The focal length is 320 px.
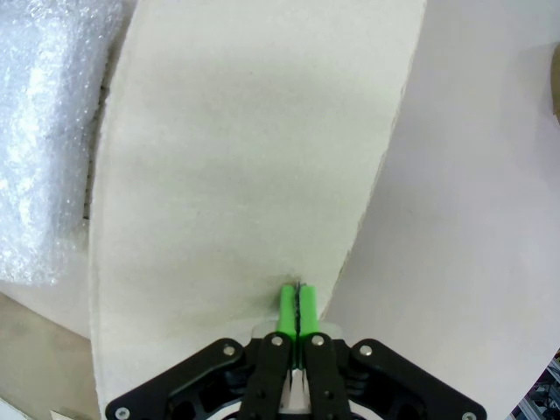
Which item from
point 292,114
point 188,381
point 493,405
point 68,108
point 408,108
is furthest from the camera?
point 493,405

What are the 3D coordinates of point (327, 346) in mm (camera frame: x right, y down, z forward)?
(16, 43, 97)

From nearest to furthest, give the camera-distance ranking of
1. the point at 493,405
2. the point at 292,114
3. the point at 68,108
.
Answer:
1. the point at 292,114
2. the point at 68,108
3. the point at 493,405

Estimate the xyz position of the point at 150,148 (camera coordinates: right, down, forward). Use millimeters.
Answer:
(-43, -23, 97)

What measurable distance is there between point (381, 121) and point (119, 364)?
160 mm

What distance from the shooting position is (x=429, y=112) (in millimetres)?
186

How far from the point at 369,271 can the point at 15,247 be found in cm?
24.3

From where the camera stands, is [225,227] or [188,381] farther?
[225,227]

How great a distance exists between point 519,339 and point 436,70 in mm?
287

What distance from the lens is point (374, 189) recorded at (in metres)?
0.203

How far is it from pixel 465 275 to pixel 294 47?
0.719 ft

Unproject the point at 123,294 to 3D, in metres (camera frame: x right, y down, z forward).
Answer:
(-0.063, 0.031, 0.112)

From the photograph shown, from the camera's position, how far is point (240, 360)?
0.093 metres

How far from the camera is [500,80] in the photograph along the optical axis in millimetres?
177

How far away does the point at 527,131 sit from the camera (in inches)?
7.36

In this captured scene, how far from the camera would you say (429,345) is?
24.2 centimetres

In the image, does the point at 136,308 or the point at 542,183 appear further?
the point at 542,183

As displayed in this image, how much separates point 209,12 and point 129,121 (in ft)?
0.150

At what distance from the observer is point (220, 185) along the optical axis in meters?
0.109

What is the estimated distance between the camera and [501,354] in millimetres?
252

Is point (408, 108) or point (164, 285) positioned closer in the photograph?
point (164, 285)

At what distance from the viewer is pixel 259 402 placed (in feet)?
0.245

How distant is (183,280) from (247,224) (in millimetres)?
34
